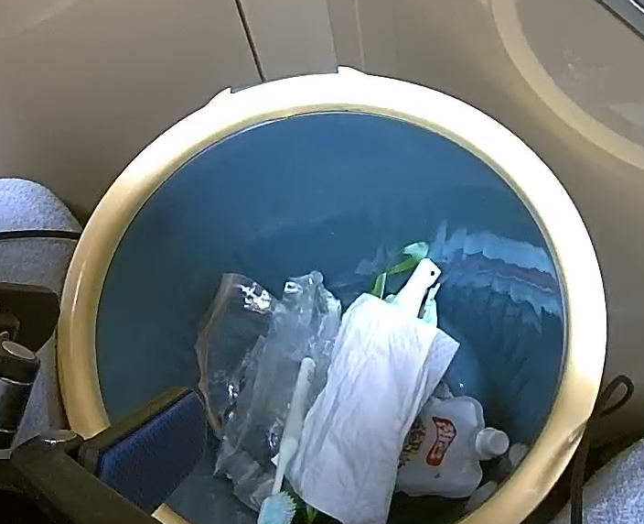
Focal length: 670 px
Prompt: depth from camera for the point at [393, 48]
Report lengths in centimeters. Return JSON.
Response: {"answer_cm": 46.7}

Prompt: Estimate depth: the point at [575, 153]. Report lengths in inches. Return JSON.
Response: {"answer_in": 14.0}

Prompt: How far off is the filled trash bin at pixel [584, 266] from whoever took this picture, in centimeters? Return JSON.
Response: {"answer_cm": 33.7}

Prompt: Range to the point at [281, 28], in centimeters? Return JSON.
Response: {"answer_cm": 50.7}

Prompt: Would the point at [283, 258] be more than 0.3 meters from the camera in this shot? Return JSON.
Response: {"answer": true}

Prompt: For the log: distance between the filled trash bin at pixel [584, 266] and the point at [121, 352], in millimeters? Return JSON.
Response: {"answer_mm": 271}

